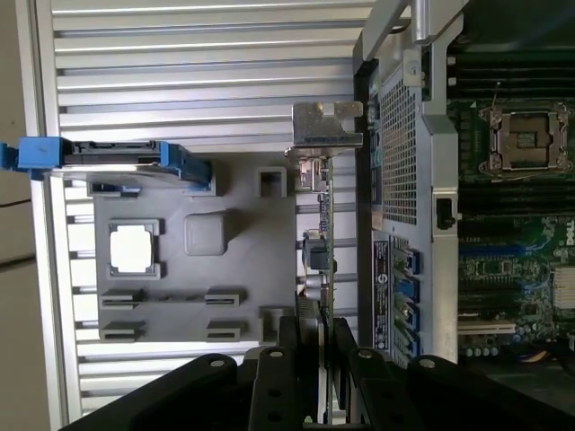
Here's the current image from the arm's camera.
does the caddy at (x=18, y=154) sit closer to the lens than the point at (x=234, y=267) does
yes
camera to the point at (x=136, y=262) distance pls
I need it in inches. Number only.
14.5
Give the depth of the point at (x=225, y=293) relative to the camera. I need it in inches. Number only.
14.5
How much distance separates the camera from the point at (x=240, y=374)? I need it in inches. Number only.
4.3
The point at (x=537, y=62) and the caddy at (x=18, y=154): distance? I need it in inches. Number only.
18.4
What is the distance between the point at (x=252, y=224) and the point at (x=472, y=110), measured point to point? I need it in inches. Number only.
10.2
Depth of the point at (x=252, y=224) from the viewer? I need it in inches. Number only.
15.1
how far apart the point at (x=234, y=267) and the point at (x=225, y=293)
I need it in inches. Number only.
1.2
